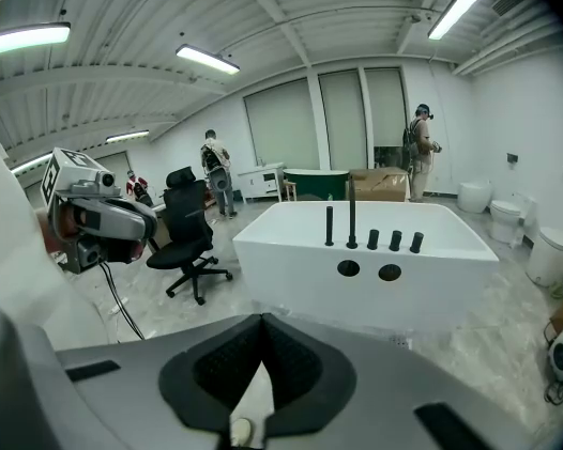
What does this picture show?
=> It shows a wide-angle view of a white room with a bathtub, an office chair, toilets and a few people, with gripper jaws in the foreground.
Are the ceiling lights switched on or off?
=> The ceiling lights are switched on.
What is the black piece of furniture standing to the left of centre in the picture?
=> It is an office chair on wheels.
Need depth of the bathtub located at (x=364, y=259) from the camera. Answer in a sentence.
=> Looking through the camera, the bathtub located at (x=364, y=259) is about 0.71 m away.
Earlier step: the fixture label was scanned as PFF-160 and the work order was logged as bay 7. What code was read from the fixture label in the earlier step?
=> The fixture label was scanned as PFF-160.
